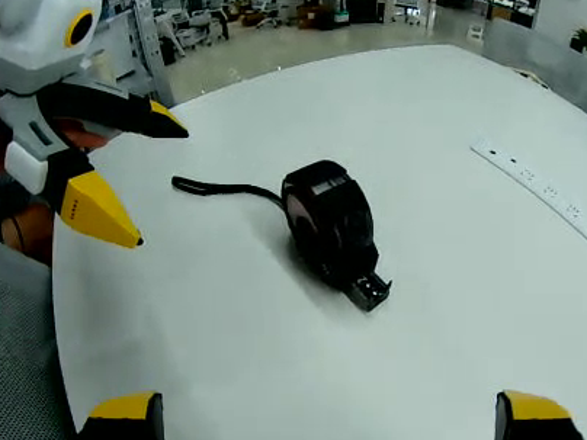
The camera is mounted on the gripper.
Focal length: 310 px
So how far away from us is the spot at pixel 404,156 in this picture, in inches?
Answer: Approximately 14.8in.
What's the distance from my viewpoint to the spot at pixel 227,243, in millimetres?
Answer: The spot at pixel 227,243 sits about 299mm away.
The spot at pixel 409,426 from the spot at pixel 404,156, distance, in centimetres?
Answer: Around 31.5cm.
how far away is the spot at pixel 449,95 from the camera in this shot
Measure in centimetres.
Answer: About 51.6cm.
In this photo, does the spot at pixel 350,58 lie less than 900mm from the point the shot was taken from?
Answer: yep
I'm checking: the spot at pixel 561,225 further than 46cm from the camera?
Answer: nope
